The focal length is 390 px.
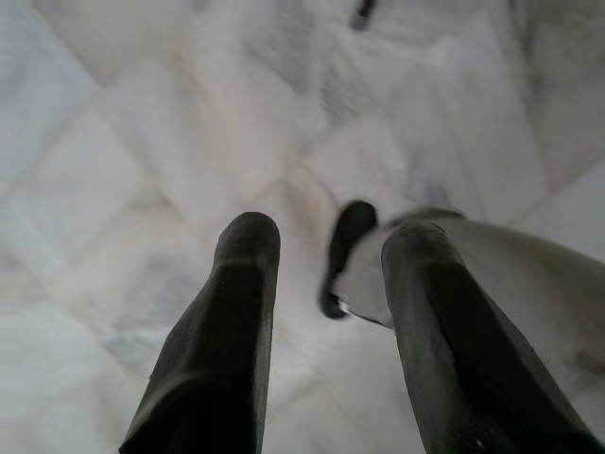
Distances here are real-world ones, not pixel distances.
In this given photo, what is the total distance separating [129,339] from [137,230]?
18.8cm

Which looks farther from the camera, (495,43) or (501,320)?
(495,43)

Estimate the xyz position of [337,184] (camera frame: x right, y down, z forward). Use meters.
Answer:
(0.052, -0.069, 0.618)

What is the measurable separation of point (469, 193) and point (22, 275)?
2.454 feet

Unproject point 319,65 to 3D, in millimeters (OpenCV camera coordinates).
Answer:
(21, -254, 593)

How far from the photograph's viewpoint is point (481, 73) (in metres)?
0.602

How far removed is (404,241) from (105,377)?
2.362 ft

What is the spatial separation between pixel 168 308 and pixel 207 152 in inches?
10.47

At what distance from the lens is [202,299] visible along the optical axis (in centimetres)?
6.8

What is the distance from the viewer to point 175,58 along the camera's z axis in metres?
0.586

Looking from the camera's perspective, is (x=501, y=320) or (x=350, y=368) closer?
(x=501, y=320)

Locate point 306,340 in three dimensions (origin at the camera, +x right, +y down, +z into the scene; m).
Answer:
(0.002, 0.188, 0.639)

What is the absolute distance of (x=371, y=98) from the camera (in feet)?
1.974

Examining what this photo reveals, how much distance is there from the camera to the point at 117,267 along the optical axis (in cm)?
62.5

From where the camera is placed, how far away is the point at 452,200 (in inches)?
24.64

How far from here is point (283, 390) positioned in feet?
2.121

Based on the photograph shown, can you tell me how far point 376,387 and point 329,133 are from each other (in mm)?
433

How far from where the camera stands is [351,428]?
0.658 meters

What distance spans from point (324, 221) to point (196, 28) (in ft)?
1.181

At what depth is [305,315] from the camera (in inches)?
25.03
